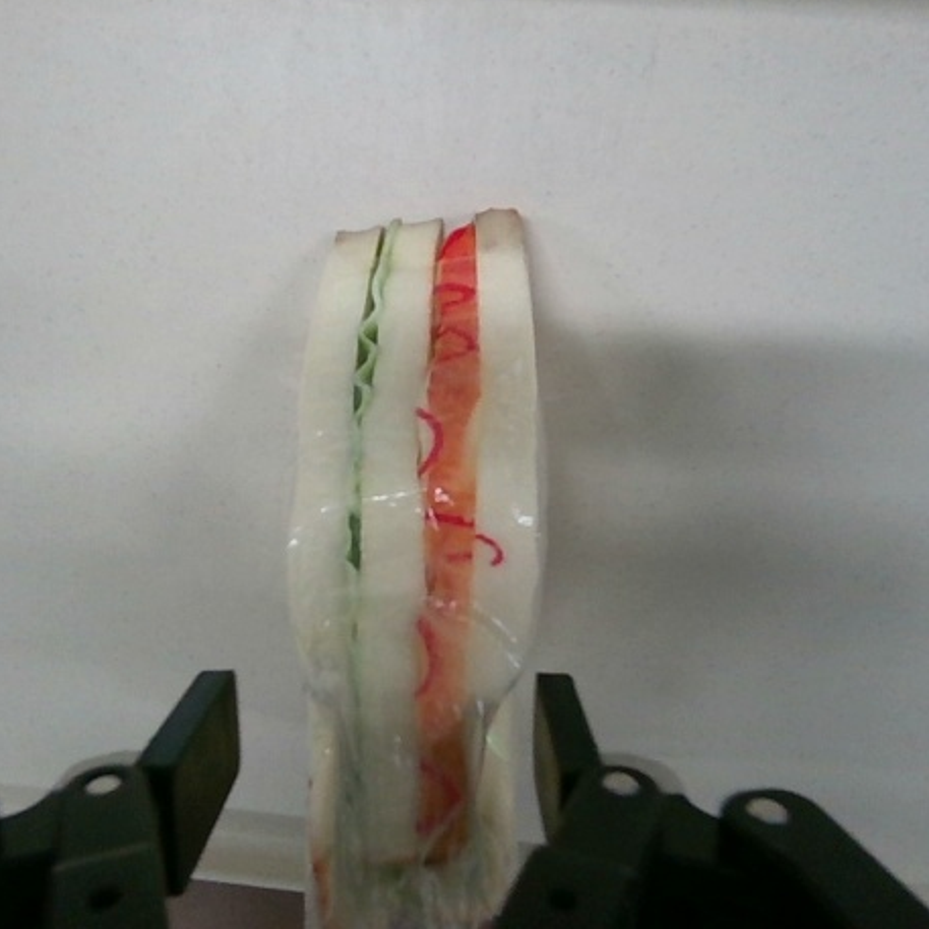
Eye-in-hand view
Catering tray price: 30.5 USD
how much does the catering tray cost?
The catering tray costs 30.5 USD.
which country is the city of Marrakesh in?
Marrakesh is in Morocco.
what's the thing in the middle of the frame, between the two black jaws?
a wrapped sandwich
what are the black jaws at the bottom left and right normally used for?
gripping and picking things up
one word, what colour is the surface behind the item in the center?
White
